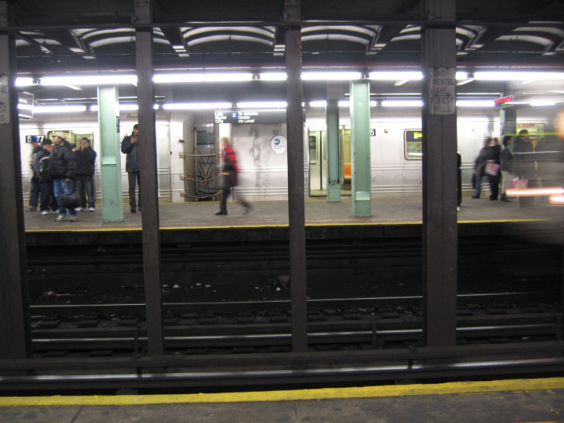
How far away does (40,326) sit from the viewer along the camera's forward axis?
559cm

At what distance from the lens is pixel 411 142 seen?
1320 cm

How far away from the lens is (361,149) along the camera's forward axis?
9938 millimetres

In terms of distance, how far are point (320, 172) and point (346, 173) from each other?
2.82 feet

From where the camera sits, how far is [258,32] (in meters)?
6.14

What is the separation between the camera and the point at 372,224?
807cm

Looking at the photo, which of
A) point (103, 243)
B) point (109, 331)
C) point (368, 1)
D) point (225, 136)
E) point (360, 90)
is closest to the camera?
point (368, 1)

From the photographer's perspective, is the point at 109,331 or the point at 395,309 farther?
the point at 395,309

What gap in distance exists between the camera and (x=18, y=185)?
3447mm

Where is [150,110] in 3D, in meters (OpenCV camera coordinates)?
(-0.98, -0.75, 3.42)

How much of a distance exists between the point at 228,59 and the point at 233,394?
15.7 feet

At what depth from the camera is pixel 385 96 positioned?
1277 centimetres

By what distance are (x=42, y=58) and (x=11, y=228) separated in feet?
14.1

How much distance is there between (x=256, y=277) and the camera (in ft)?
26.6

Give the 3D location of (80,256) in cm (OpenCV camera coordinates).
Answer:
(-354, 79, 810)

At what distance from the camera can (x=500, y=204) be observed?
11391mm

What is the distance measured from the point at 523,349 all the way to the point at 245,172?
10063 mm

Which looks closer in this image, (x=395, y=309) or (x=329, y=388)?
(x=329, y=388)

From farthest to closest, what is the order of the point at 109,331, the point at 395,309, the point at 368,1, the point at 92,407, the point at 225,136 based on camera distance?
the point at 225,136
the point at 395,309
the point at 109,331
the point at 368,1
the point at 92,407

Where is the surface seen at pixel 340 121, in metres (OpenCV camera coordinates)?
(1.67, -2.56, 13.09)

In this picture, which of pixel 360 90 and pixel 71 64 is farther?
pixel 360 90

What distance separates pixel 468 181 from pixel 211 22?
12.6 m

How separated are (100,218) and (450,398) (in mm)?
8459
